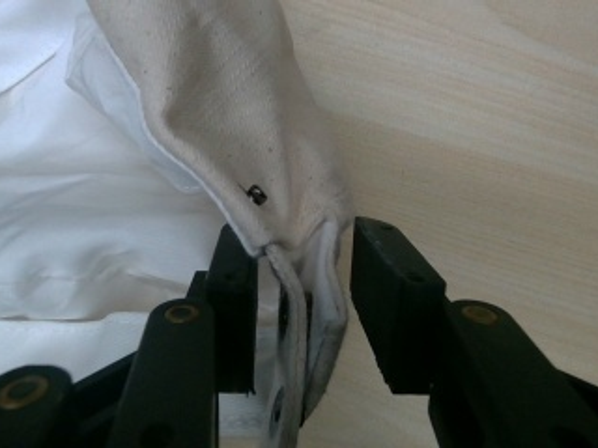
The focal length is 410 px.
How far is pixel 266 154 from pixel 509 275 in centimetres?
13.6

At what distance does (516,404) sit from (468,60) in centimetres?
15.5

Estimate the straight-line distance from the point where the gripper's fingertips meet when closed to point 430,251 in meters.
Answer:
0.08

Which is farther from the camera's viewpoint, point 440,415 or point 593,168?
point 593,168

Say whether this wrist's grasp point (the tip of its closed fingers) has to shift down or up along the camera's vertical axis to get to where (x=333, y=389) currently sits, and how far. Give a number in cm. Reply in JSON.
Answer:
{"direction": "down", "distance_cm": 6.7}

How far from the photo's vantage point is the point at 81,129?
0.17 m

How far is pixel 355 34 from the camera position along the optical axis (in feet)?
0.57

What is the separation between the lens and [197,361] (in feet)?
0.19

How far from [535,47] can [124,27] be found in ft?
0.54

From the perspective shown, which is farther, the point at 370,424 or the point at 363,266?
the point at 370,424

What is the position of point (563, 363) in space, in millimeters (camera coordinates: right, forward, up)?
(110, 177, -58)

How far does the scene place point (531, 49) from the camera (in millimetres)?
170

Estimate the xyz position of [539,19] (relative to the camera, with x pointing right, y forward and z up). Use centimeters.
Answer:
(9.6, 16.9, 8.2)

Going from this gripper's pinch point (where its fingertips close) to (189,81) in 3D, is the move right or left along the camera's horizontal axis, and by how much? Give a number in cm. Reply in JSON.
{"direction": "left", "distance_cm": 2.2}

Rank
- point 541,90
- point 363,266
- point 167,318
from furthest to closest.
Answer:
point 541,90 → point 363,266 → point 167,318

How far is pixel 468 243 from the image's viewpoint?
0.17m

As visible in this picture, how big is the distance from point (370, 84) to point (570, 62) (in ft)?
0.26

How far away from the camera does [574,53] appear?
169 mm

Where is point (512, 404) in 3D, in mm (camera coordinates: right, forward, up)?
(27, 52, -22)

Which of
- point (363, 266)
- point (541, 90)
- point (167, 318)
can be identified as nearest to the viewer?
point (167, 318)

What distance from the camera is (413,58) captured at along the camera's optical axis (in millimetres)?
172

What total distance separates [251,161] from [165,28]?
1.16 inches

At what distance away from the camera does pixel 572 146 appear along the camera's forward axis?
0.17m

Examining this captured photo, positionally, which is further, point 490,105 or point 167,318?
point 490,105

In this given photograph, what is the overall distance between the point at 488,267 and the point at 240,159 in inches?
5.30

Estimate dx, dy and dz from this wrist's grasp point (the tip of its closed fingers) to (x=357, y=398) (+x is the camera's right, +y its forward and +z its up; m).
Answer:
(0.025, 0.068, -0.070)

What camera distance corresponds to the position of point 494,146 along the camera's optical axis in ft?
0.57
